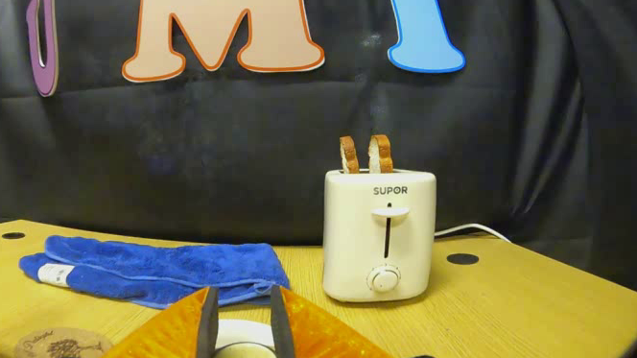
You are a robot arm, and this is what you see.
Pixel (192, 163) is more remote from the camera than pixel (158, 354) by 46.4 cm.
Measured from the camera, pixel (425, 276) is 34.5 cm away.
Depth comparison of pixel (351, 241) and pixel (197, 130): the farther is pixel (197, 130).
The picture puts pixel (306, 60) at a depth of 52.1 cm.
